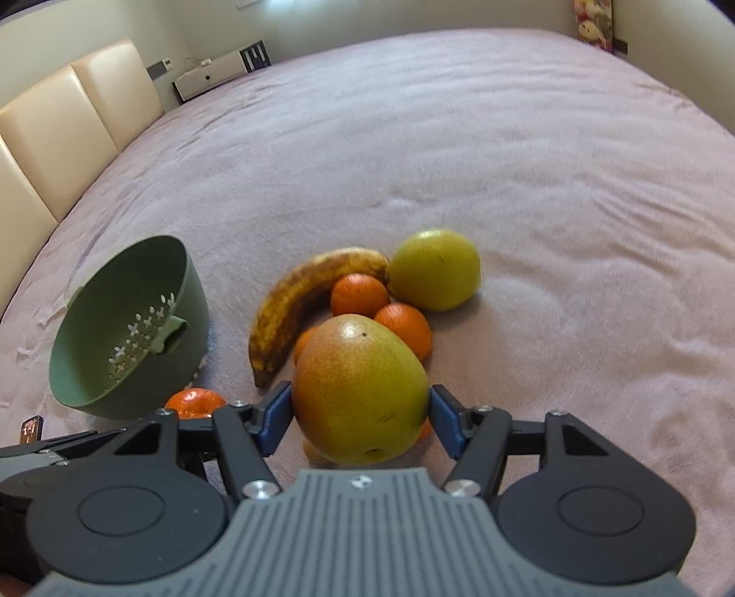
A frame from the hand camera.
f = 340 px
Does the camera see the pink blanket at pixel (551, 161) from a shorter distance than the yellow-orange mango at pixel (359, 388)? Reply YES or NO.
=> NO
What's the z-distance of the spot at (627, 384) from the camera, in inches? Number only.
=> 7.0
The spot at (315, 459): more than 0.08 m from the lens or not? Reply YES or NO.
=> YES
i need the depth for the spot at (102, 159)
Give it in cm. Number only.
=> 97.1
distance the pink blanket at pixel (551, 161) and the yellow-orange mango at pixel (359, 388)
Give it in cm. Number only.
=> 37.3
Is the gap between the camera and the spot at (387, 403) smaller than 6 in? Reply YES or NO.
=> YES
